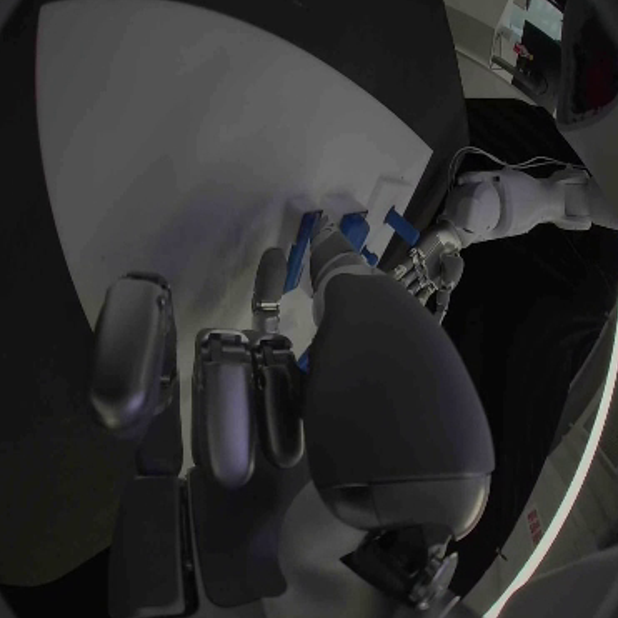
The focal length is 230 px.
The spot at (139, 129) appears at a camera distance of 5.2 cm.
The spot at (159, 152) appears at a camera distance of 6.2 cm.
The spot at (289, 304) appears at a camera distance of 21.4 cm.
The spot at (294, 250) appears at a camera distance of 14.4 cm.
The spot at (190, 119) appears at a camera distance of 6.4 cm.
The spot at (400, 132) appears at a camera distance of 18.3 cm.
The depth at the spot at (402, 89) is 14.5 cm.
